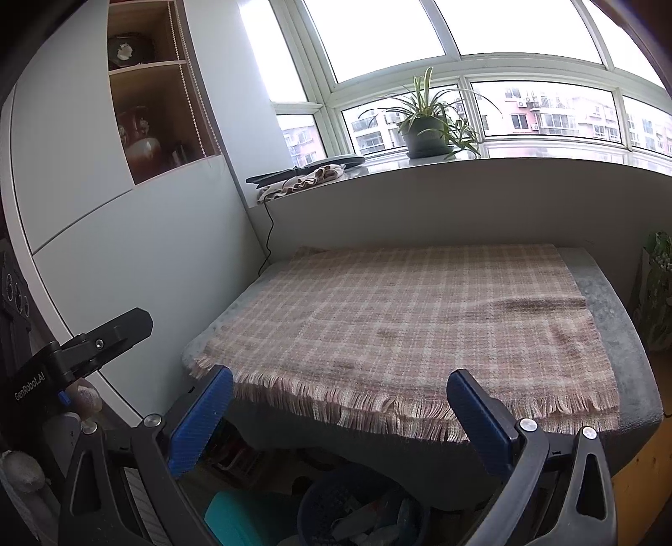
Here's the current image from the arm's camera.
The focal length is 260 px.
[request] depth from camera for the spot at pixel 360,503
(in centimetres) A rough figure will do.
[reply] 48
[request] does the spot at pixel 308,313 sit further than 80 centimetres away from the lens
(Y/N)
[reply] N
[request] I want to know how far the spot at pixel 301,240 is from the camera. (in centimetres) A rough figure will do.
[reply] 72
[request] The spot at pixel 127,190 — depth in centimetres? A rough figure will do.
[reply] 42
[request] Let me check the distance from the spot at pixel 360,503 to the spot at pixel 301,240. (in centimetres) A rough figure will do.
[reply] 73
